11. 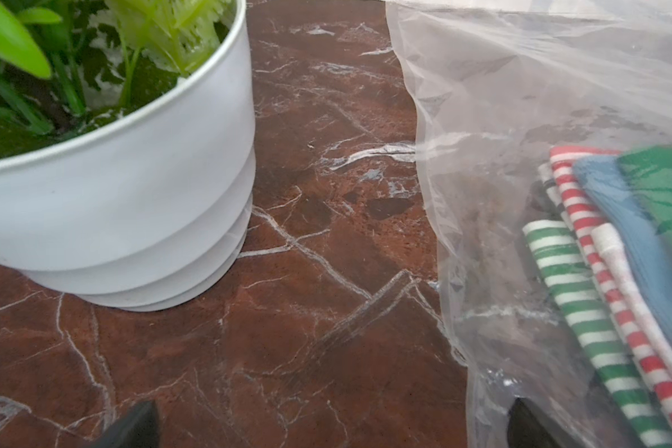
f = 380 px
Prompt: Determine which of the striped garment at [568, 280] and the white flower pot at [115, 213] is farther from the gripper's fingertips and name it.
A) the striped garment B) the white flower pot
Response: A)

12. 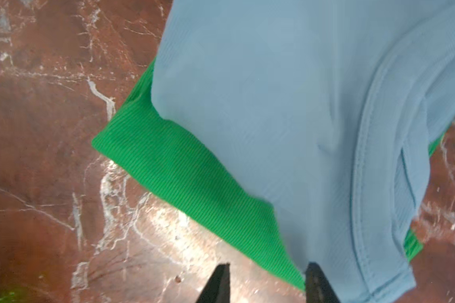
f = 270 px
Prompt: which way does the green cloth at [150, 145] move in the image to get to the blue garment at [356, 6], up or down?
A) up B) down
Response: A)

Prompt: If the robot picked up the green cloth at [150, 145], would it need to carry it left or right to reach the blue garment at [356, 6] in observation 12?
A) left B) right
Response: B)

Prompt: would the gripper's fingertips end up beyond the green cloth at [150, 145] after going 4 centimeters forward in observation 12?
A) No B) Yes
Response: A)

